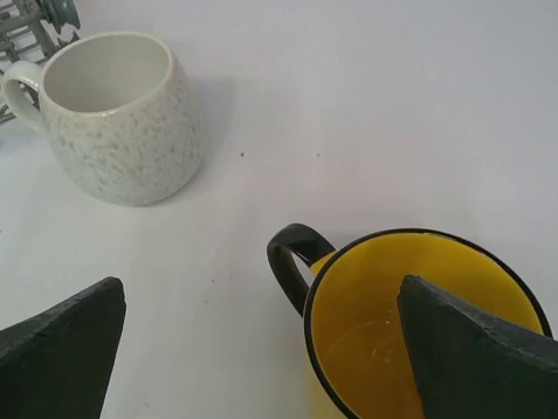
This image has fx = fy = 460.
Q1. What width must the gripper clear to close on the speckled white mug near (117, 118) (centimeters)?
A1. 8.6 cm

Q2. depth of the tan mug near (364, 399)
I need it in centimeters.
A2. 22.7 cm

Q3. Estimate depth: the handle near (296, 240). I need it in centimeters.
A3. 19.8 cm

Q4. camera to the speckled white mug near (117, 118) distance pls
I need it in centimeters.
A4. 24.0 cm

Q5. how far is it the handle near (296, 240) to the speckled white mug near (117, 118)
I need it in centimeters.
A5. 11.9 cm

